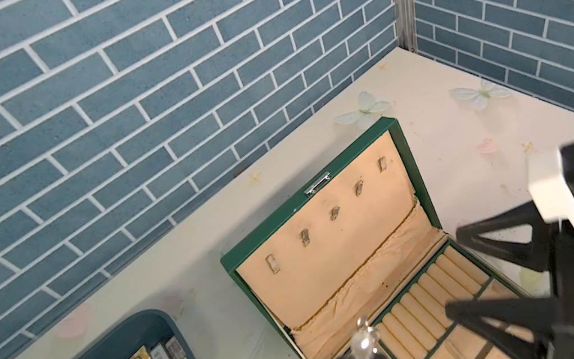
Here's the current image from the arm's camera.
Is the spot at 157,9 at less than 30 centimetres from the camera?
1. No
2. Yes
1

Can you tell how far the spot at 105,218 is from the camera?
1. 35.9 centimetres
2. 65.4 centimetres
2

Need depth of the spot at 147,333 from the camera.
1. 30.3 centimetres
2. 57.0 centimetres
2

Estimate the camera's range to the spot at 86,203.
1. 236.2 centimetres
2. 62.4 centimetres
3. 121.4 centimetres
2

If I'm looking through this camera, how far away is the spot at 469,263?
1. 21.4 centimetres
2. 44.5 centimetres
2

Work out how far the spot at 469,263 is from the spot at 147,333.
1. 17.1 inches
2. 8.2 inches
1

